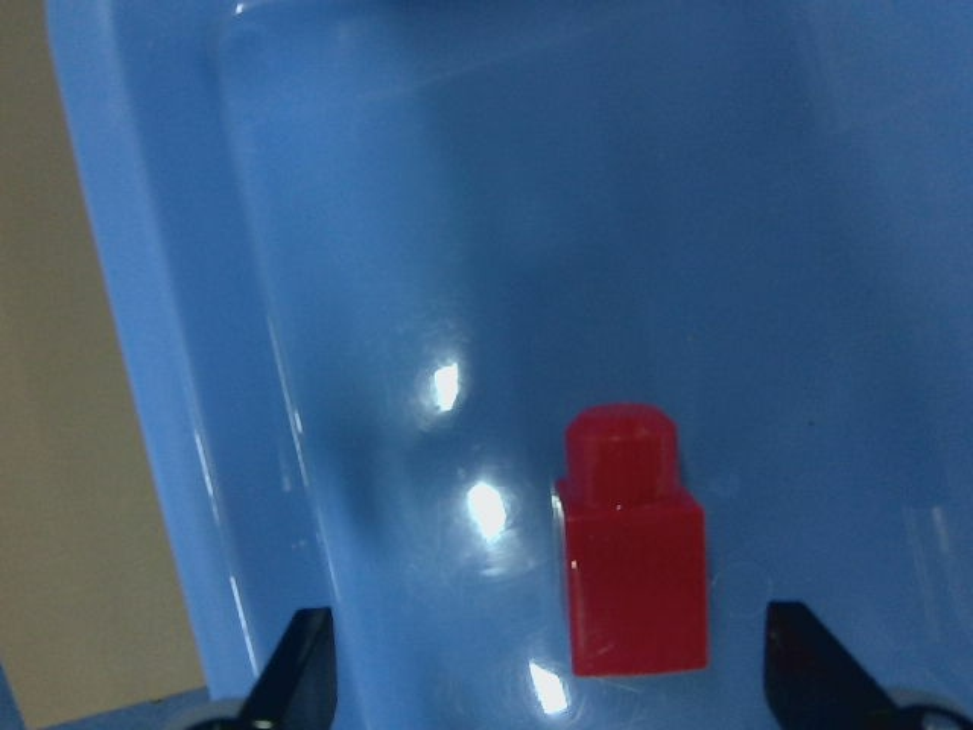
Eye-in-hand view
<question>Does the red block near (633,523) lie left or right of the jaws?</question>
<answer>right</answer>
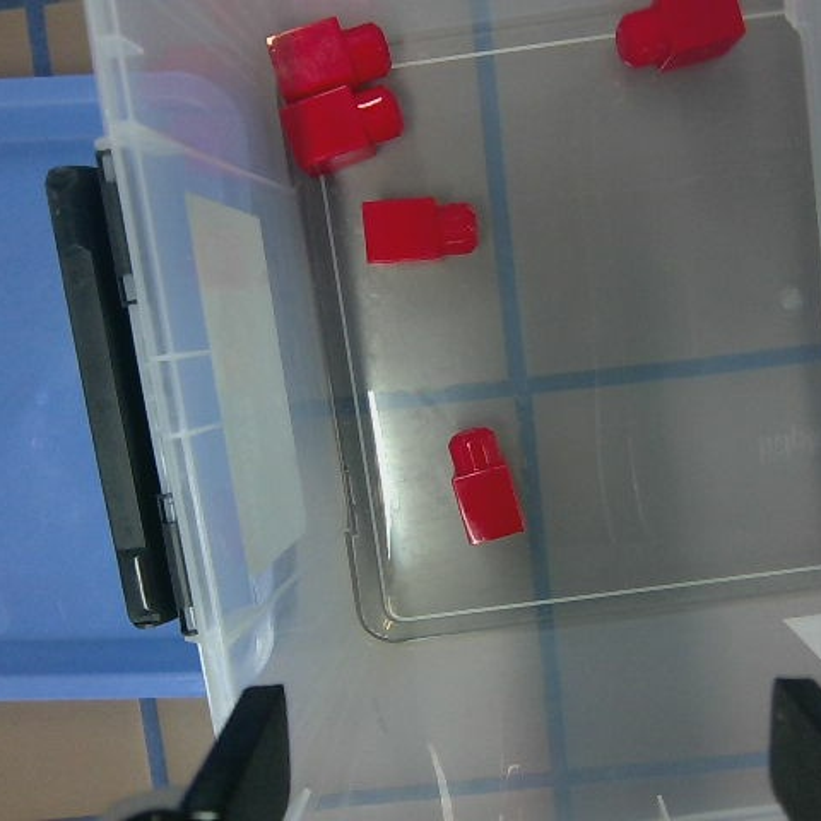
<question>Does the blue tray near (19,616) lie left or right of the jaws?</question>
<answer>left</answer>
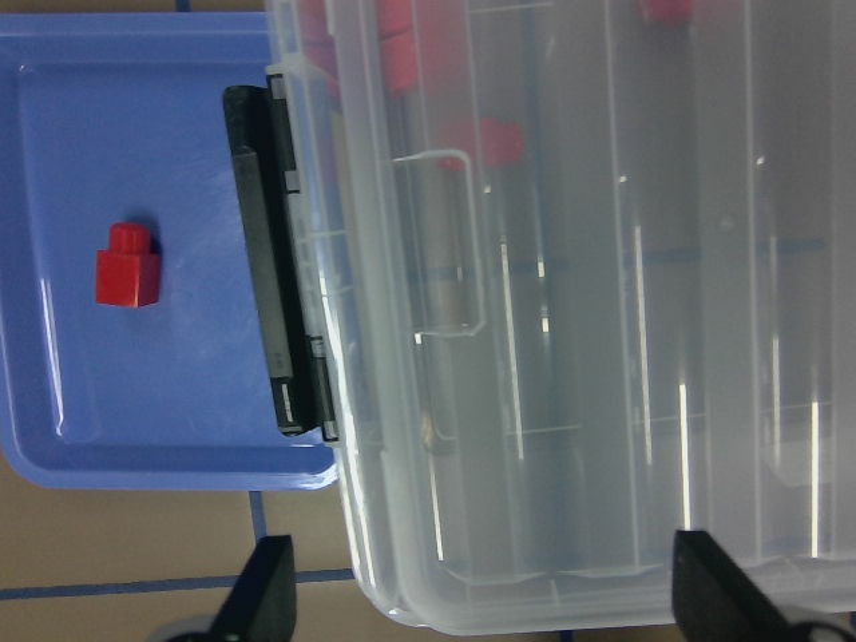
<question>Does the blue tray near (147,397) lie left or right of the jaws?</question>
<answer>left</answer>
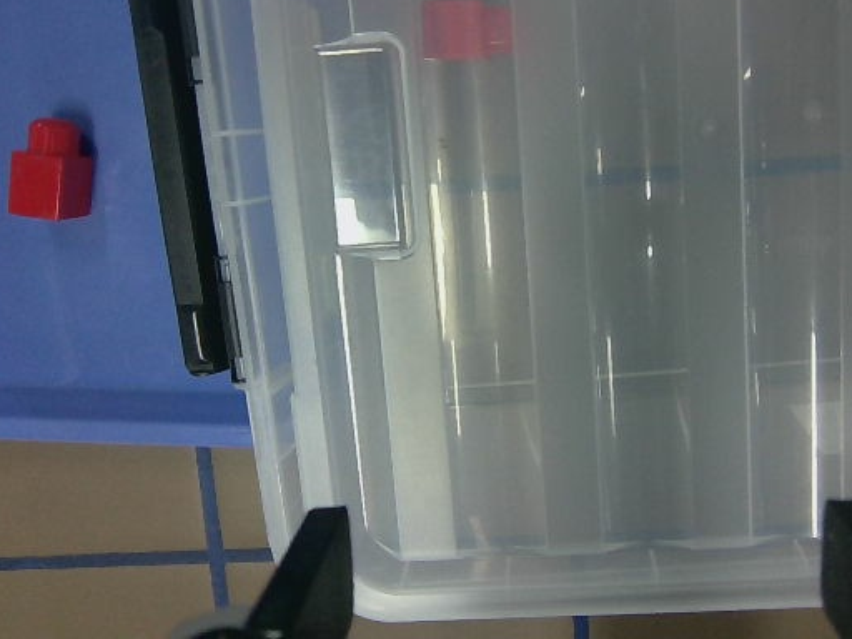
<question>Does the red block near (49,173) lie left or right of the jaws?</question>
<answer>left</answer>
